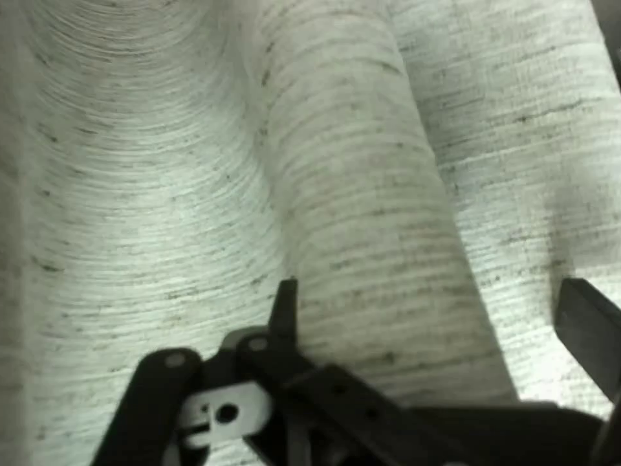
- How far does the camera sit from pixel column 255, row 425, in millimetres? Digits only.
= 116
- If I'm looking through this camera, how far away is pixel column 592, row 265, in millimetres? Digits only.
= 162
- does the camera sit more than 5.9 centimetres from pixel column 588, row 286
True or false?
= true
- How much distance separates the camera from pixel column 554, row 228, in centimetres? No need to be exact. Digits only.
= 17
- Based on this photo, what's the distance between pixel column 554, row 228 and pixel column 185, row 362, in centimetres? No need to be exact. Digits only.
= 13
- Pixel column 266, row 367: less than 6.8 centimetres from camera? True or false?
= false
